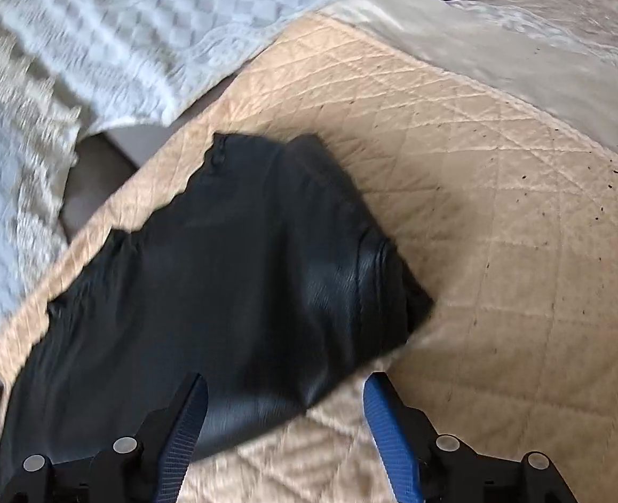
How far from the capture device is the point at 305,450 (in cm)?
11.3

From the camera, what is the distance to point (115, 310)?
252 millimetres

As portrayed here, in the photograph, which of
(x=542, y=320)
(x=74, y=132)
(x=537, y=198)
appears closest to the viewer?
(x=542, y=320)

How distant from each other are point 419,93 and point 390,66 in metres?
0.060

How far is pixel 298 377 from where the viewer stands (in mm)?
122

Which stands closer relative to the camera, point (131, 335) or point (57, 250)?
point (131, 335)

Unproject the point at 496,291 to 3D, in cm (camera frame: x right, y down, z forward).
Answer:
(7.3, 1.3, 11.3)

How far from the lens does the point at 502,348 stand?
10.0 cm

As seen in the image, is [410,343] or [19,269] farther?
[19,269]

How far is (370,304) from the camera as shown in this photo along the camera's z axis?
11.4 centimetres

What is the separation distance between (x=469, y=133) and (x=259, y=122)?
232 millimetres

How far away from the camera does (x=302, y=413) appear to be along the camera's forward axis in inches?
4.85

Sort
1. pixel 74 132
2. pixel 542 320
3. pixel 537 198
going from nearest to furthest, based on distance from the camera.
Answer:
1. pixel 542 320
2. pixel 537 198
3. pixel 74 132

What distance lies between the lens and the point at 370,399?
102mm

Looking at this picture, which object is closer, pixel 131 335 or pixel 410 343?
pixel 410 343

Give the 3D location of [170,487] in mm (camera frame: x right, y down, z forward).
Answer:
(-35, 59, 63)

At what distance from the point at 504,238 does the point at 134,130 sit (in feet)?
1.505

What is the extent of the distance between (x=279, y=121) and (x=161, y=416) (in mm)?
289

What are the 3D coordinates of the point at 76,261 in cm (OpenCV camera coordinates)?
(-36.3, 0.3, 42.5)

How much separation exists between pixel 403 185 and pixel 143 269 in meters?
0.217

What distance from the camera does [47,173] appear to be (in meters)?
0.365

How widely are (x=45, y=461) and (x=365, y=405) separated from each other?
105 millimetres

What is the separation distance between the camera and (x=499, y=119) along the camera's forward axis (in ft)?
0.527
